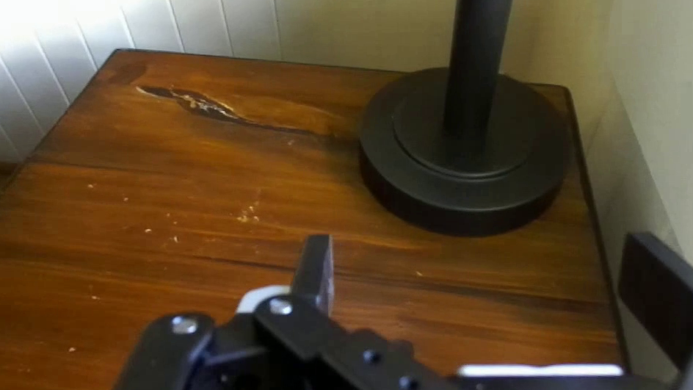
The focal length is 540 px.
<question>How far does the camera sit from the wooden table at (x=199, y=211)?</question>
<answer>About 36.0 centimetres.</answer>
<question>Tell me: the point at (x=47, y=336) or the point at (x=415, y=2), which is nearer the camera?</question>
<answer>The point at (x=47, y=336).</answer>
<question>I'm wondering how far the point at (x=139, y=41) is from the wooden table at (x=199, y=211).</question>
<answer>About 63.8 centimetres.</answer>
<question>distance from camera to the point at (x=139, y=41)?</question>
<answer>About 89.1 centimetres.</answer>
